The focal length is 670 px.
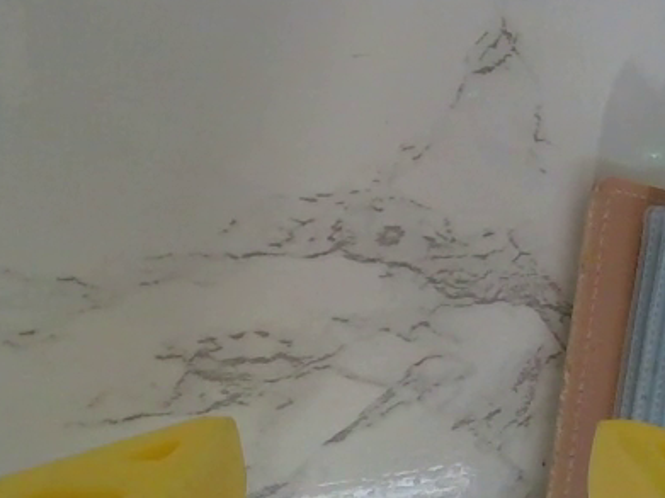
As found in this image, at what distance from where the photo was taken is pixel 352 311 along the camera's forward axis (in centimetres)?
12.8

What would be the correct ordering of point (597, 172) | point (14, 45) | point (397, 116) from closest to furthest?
point (14, 45), point (397, 116), point (597, 172)

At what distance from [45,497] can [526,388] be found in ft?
0.34

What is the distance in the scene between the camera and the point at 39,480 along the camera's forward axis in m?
0.08

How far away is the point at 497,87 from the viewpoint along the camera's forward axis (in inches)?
5.31

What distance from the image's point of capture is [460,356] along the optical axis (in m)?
0.14

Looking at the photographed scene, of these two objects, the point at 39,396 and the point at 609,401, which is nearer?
the point at 39,396

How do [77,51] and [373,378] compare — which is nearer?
[77,51]

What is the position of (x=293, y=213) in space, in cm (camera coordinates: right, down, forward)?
(-0.7, -0.6, 12.1)

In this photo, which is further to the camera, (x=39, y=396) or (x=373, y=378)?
(x=373, y=378)

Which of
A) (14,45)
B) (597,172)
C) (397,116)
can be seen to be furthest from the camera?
(597,172)

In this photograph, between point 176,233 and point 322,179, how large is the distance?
0.03m

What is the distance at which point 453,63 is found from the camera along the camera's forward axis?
13.1 cm

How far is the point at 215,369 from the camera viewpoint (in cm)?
11.9

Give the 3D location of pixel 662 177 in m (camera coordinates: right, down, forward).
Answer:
(0.081, -0.018, 0.156)

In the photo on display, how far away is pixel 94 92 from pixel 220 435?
57 mm

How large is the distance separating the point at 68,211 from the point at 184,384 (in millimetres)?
34

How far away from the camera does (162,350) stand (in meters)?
0.12

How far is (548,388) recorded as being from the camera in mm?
148

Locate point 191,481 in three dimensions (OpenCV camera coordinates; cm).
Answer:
(-1.6, 2.6, 7.7)

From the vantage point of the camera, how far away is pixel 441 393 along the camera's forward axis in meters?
0.14

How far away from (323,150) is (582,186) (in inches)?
2.48

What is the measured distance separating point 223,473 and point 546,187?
0.09m
